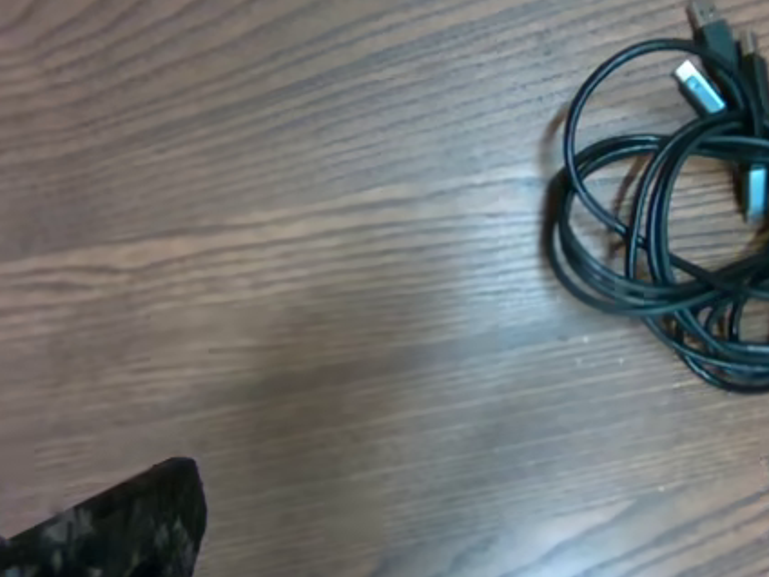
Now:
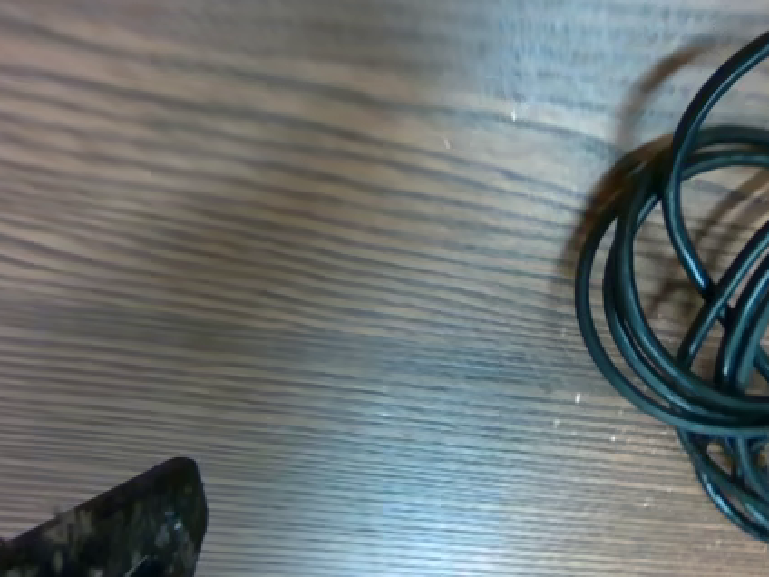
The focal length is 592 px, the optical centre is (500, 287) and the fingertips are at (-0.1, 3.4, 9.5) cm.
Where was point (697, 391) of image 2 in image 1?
[644, 290]
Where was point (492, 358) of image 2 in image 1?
[521, 330]
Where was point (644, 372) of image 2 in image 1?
[610, 292]
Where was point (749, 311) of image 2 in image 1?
[654, 232]
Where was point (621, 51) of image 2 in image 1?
[524, 127]
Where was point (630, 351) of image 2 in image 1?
[597, 284]
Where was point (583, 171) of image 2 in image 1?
[530, 198]
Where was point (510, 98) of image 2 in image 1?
[473, 173]
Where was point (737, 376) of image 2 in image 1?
[665, 274]
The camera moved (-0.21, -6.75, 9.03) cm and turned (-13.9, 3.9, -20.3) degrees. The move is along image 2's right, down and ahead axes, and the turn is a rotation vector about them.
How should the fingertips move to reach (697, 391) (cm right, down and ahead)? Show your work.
Same point in image 1: (644, 290)
Lens distortion: small
With the camera's turn undone = (644, 290) rotated by (13.9, -3.9, 20.3) degrees = (620, 191)
Parallax in y = 191 - 391 = -200 px
Pixels from centre = 191 - 287 = -96 px
Depth = (focal length * move down - pixels from centre * move ahead) / parallax = (592 * (-6.75) - (-96) * 9.03) / (-200) = (-3996 - (-866.88)) / (-200) = -3129.12 / (-200) = 15.6 cm
Right of the camera = (x - centre x) * depth / focal length = (697 - 500) * 15.6 / 592 = 5.2 cm
Down from the camera = (y - centre y) * depth / focal length = (391 - 287) * 15.6 / 592 = 2.7 cm
From the fingertips = (right, down, depth) - fingertips = (5.2, 2.7, 15.6) - (-0.1, 3.4, 9.5) = (5.3, -0.7, 6.1) cm
Between the fingers? no
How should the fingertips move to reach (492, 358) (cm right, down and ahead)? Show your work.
Same point in image 1: (521, 330)
Lens distortion: small
With the camera's turn undone = (521, 330) rotated by (13.9, -3.9, 20.3) degrees = (490, 186)
Parallax in y = 186 - 358 = -172 px
Pixels from centre = 186 - 287 = -101 px
Depth = (focal length * move down - pixels from centre * move ahead) / parallax = (592 * (-6.75) - (-101) * 9.03) / (-172) = (-3996 - (-912.03)) / (-172) = -3083.97 / (-172) = 17.9 cm
Right of the camera = (x - centre x) * depth / focal length = (492 - 500) * 17.9 / 592 = -0.2 cm
Down from the camera = (y - centre y) * depth / focal length = (358 - 287) * 17.9 / 592 = 2.1 cm
From the fingertips = (right, down, depth) - fingertips = (-0.2, 2.1, 17.9) - (-0.1, 3.4, 9.5) = (-0.1, -1.3, 8.4) cm
Between the fingers? no
